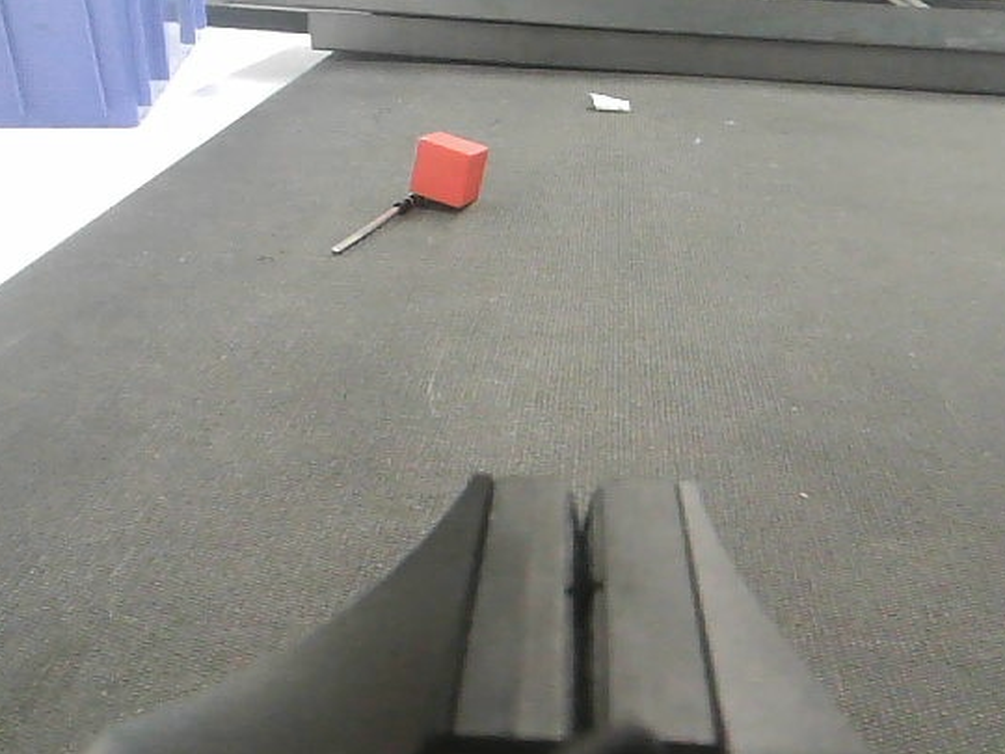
Prompt: Which is farther from the spot the photo was taken from, the red block or the small white scrap @ x=607, y=105?
A. the red block
B. the small white scrap
Response: B. the small white scrap

Prompt: How wide do my fingers need to spread to hold the red block?
A. 4.4 cm
B. 7.3 cm
Response: A. 4.4 cm

